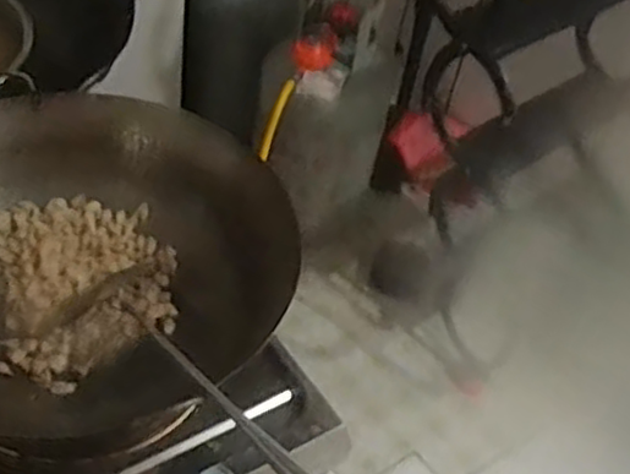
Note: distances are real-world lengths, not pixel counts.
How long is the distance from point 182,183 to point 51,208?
0.689 feet

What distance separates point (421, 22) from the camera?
248.2 cm

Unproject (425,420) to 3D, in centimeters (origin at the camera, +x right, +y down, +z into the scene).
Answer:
(25.6, 43.3, 199.8)

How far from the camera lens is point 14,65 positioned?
1605 mm

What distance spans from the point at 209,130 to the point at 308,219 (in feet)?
3.298

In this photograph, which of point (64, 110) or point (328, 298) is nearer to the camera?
point (64, 110)

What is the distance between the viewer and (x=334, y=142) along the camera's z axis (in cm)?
212.7

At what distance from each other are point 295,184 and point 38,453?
1.255 metres

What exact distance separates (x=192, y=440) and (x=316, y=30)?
1.151 metres

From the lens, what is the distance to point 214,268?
1.227m

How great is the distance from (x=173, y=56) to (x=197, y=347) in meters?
1.393

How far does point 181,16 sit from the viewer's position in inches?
90.50

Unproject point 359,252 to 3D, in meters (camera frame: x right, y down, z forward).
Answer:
(0.118, 0.046, 2.359)

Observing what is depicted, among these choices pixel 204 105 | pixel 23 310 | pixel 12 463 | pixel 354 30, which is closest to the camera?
pixel 12 463

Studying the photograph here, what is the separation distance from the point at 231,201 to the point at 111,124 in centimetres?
24.2

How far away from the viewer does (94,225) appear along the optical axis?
4.243 feet

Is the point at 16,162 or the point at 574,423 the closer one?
the point at 16,162

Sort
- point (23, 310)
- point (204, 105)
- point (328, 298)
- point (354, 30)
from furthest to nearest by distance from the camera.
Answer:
point (204, 105) > point (328, 298) > point (354, 30) > point (23, 310)

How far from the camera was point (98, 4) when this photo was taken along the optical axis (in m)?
2.159

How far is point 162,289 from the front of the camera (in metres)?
1.241

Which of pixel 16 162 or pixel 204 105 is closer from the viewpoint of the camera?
pixel 16 162

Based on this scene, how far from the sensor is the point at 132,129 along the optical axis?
4.287 feet

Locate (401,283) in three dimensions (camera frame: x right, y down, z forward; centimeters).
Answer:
(24.0, 13.3, 240.2)
